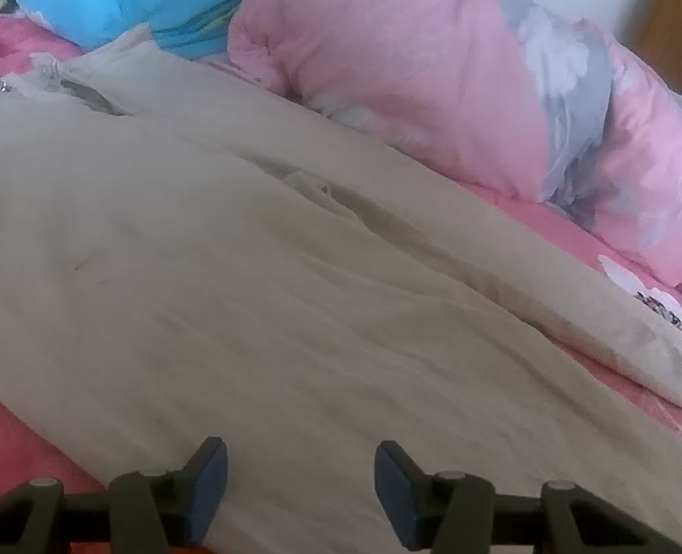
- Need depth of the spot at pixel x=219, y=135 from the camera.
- It's roughly 348 mm from the lens.
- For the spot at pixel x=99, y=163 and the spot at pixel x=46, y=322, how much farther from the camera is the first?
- 98 mm.
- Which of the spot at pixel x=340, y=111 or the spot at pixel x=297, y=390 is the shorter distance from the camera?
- The spot at pixel x=297, y=390 sits closer.
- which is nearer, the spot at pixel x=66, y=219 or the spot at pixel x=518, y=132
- The nearer one is the spot at pixel x=66, y=219.
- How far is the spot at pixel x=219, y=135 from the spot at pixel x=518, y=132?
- Somewhere around 341 mm.
